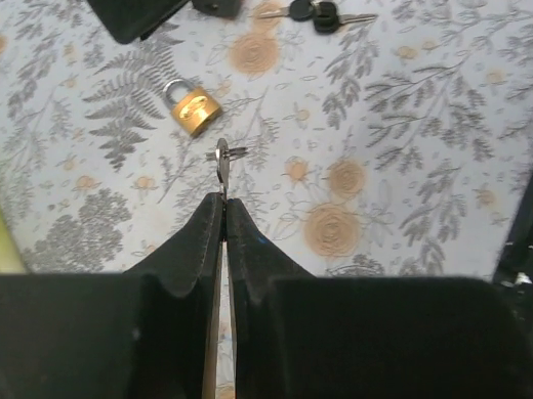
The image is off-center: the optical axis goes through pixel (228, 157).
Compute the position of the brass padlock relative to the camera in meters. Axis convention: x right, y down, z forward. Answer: (-0.027, -0.041, 0.348)
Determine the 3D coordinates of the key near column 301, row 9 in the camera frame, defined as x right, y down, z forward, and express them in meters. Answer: (0.066, -0.133, 0.362)
